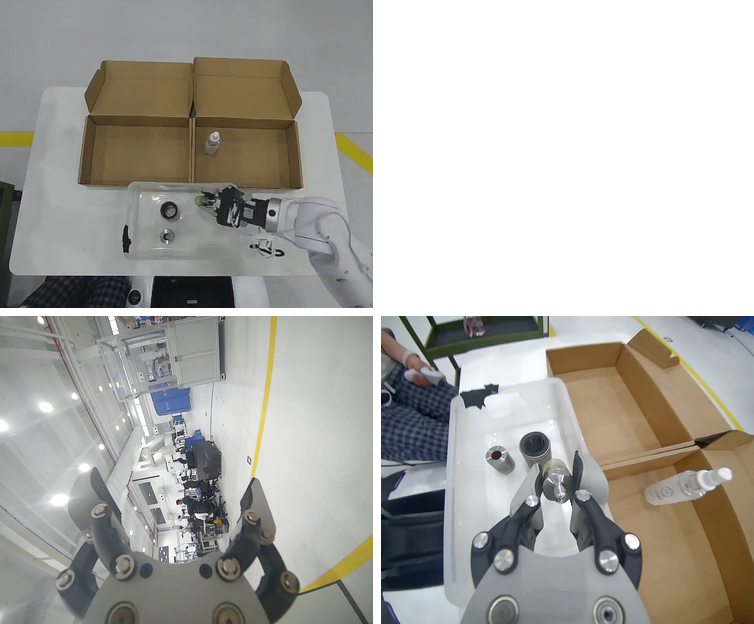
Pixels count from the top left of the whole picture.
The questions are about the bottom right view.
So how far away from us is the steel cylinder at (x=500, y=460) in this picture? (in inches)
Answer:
9.4 inches.
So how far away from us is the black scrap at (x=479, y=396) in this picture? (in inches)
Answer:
9.4 inches.
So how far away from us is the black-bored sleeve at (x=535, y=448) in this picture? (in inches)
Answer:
10.4 inches.
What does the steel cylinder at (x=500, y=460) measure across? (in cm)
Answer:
3.6 centimetres.
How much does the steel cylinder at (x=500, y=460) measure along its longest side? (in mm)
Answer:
58 millimetres.
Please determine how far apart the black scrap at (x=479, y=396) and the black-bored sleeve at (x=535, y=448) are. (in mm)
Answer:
131 millimetres.
